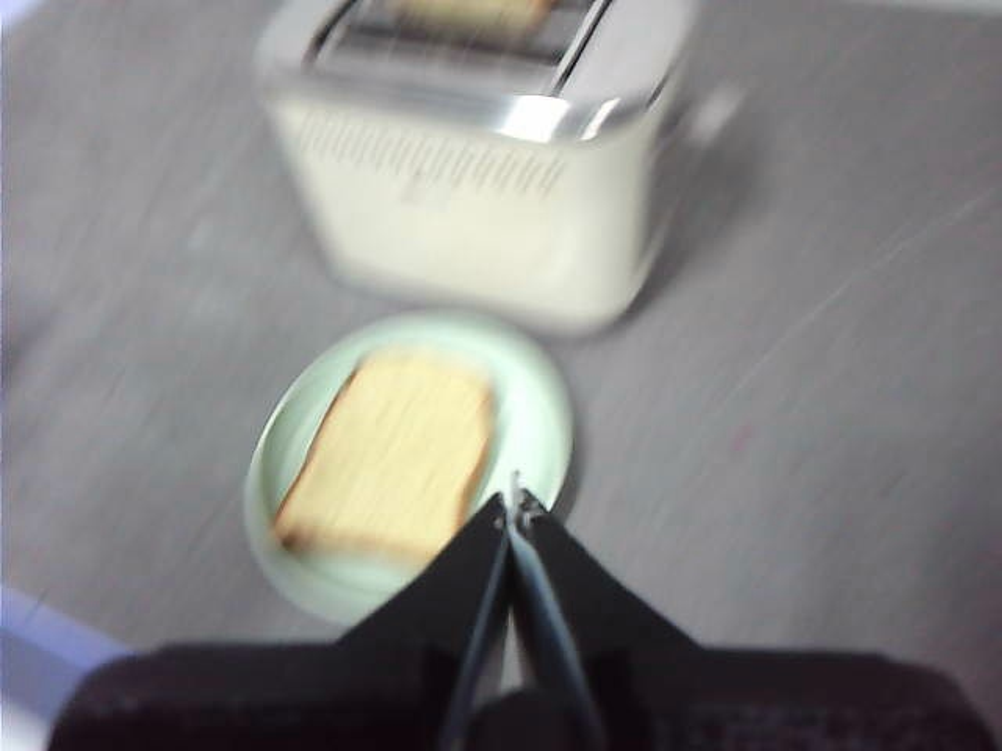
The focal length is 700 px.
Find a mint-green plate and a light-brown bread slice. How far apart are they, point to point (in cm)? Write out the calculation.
Mint-green plate: pixel (338, 587), depth ≈ 41.5 cm
Light-brown bread slice: pixel (395, 462), depth ≈ 44.3 cm
Difference in the image plane ≈ 7.5 cm
Depth difference = 44.3 - 41.5 = 2.8 cm
Total distance = √(difference in the image plane² + depth difference²) = √(7.5² + 2.8²) = 8.0 cm
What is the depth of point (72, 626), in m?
0.422
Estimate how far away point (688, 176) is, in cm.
59.8
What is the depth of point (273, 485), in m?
0.455
